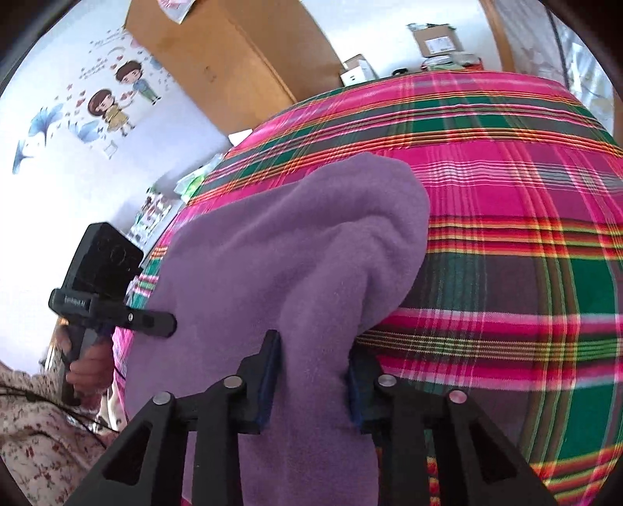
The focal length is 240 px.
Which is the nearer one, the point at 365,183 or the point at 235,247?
the point at 365,183

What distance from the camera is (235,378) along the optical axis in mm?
79

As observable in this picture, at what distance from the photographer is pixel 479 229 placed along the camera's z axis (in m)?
0.13

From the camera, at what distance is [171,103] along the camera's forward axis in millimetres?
1157

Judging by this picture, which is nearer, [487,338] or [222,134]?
[487,338]

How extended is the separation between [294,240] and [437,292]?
0.300 ft

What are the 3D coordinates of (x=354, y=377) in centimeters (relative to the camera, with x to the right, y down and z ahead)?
(1.7, 4.0, 8.4)

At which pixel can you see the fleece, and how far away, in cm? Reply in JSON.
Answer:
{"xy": [280, 273], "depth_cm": 13.9}

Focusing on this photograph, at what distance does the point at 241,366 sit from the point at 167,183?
1.73 m

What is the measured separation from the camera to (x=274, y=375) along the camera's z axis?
0.302 feet

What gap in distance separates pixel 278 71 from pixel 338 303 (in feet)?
4.03

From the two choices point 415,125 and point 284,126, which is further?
point 284,126

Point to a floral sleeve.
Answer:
(35, 428)

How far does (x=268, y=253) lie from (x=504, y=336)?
5.84 inches

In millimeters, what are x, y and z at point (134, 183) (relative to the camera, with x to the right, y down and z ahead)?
(-1161, -596, 1200)

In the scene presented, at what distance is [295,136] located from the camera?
370 millimetres

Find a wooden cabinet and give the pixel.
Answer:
[234,58]

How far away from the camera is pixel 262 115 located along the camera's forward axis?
1136mm

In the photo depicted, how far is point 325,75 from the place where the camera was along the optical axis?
3.335ft

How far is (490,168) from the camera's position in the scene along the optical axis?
0.14 m
